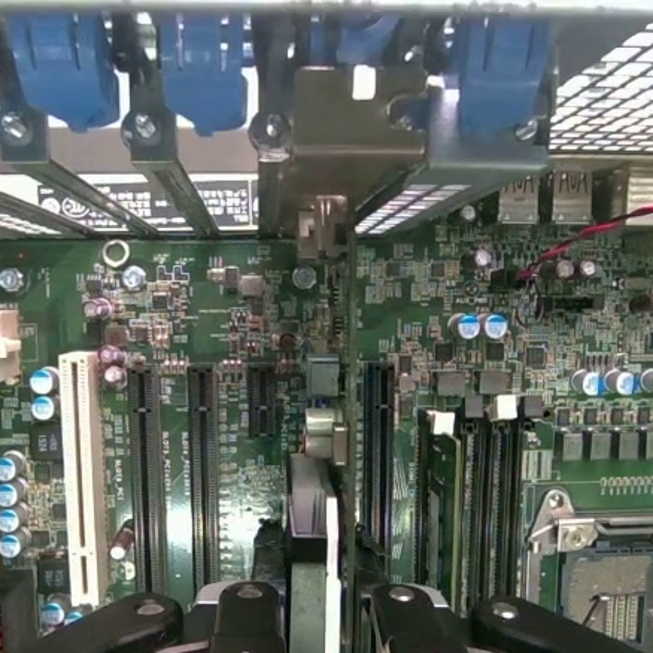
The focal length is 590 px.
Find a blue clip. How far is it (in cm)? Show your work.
Location: (206, 67)
Edges: (162, 76), (241, 72)
Span in the image = sqrt((241 - 162)^2 + (76 - 72)^2) = 79 px
Actual span ≈ 1.1 cm
Distance from the camera = focal length * actual span / span in the image = 590 * 1.1 / 79 = 8.2 cm
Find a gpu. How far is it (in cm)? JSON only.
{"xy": [312, 597], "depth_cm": 12.9}
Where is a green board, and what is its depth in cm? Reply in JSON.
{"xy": [213, 388], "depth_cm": 20.6}
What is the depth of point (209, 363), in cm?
20.5
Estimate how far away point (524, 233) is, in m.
0.203
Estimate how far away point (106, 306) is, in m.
0.201
